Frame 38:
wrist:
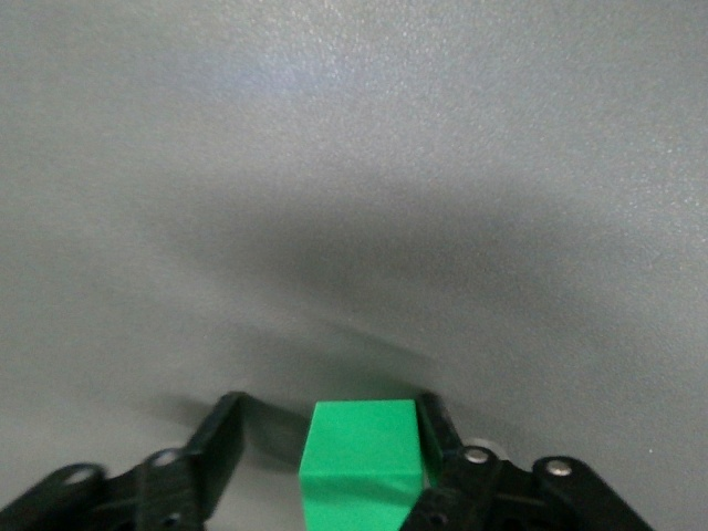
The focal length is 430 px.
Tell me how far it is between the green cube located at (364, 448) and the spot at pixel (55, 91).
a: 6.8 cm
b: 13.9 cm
b
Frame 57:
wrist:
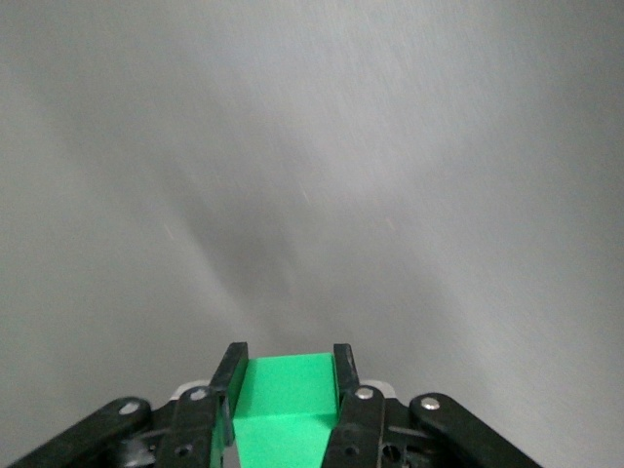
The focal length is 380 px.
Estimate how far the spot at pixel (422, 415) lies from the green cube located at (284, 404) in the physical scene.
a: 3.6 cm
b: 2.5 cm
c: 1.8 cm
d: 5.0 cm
d
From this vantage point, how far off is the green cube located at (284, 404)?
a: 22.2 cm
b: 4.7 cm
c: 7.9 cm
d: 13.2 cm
d
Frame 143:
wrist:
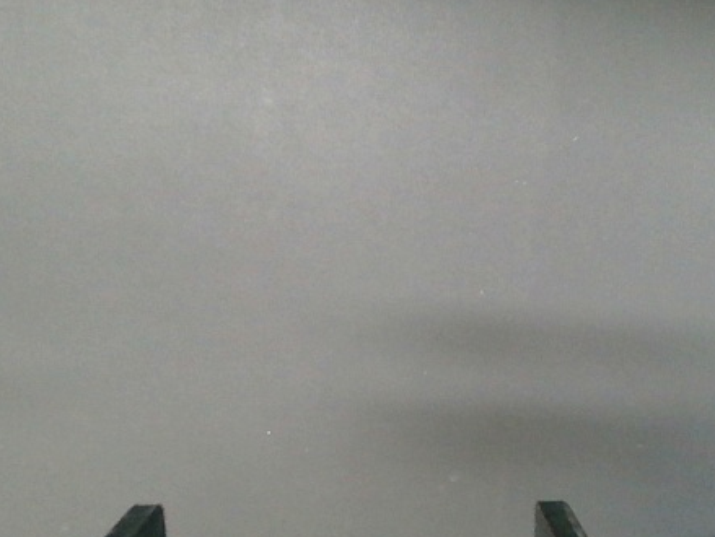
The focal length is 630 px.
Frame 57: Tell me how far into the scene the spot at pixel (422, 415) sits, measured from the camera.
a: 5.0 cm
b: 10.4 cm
b
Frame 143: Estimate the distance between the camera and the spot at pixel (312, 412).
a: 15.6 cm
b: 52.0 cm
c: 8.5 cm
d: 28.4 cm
b
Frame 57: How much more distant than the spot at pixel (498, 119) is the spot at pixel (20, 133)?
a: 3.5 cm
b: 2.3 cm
a
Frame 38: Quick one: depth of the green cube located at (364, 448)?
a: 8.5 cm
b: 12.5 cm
b
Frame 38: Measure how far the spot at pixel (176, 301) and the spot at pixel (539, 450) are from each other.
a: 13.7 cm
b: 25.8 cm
a
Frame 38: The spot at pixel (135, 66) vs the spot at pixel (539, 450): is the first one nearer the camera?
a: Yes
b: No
a
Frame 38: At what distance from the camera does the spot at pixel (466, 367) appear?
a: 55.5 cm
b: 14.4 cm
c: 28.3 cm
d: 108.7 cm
b
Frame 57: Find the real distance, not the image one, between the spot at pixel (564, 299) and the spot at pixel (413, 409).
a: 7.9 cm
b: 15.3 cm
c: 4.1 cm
b
